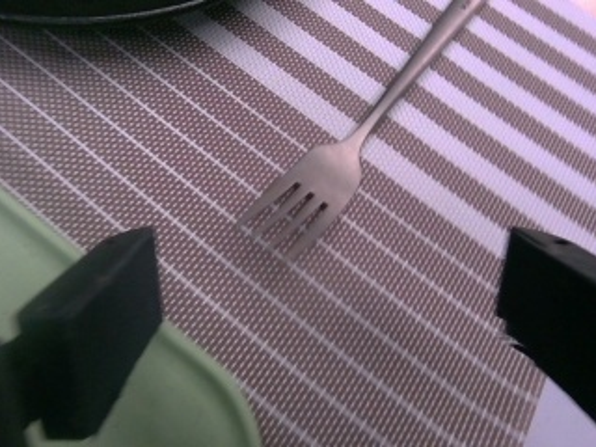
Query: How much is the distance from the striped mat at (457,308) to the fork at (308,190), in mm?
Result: 64 millimetres
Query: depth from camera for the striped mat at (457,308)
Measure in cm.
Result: 13.6 centimetres
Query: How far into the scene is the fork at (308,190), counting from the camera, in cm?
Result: 14.1 centimetres
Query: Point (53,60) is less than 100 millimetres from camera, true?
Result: no
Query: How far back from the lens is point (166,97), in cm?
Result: 14.4 centimetres
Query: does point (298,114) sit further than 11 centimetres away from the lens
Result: yes
